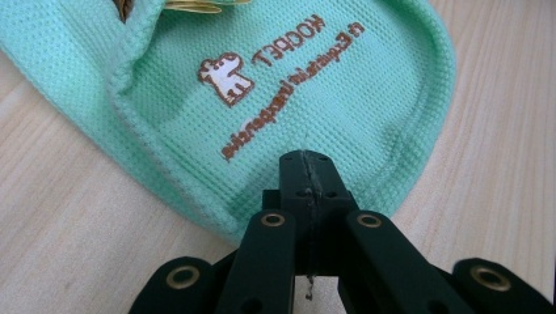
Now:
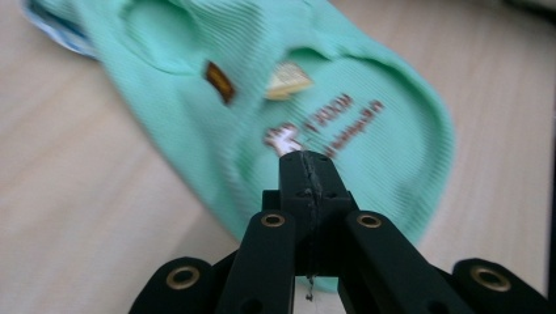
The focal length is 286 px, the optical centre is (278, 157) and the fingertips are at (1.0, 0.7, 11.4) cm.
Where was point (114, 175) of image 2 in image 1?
out of view
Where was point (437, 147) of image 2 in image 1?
[432, 76]
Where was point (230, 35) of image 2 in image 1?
out of view
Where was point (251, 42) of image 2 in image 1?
out of view
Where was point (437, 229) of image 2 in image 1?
[428, 172]
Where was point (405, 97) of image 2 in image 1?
[393, 16]
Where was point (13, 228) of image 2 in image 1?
out of view
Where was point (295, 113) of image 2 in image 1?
[241, 40]
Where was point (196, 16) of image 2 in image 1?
out of view
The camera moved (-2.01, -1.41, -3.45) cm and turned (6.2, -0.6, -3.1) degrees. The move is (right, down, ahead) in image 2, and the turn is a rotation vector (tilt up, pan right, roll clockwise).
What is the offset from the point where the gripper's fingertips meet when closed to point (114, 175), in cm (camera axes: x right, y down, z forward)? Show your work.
Same point in image 1: out of view, so can't triangulate
Depth ≈ 14.2 cm
Right of the camera = (x − centre x) × depth ÷ focal length = (114 − 278) × 14.2 ÷ 286 = -8.1 cm
Down from the camera = (y − centre y) × depth ÷ focal length = (175 − 157) × 14.2 ÷ 286 = 0.9 cm
Offset = (right, down, depth) − fingertips = (-8.1, 0.9, 14.2) − (1.0, 0.7, 11.4) = (-9.1, 0.2, 2.8) cm
If I closed now, would that point be between the fingertips? no
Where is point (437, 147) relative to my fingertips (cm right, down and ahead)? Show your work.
Same point in image 1: (432, 76)
Lens distortion: small
Without the rotation = (432, 76) rotated by (-6.2, 0.6, 3.1) degrees = (436, 116)
Disparity in y = 116 − 147 = -31 px
Pixels from centre = 116 − 157 = -41 px
Depth = (focal length × move down − pixels from centre × move ahead) ÷ disparity = (286 × (-1.41) − (-41) × (-3.45)) ÷ (-31) = (-403.26 − 141.45) ÷ (-31) = -544.71 ÷ (-31) = 17.6 cm
Right of the camera = (x − centre x) × depth ÷ focal length = (437 − 278) × 17.6 ÷ 286 = 9.8 cm
Down from the camera = (y − centre y) × depth ÷ focal length = (147 − 157) × 17.6 ÷ 286 = -0.6 cm
Offset = (right, down, depth) − fingertips = (9.8, -0.6, 17.6) − (1.0, 0.7, 11.4) = (8.8, -1.3, 6.2) cm
If I closed now, would that point be between the fingertips? no
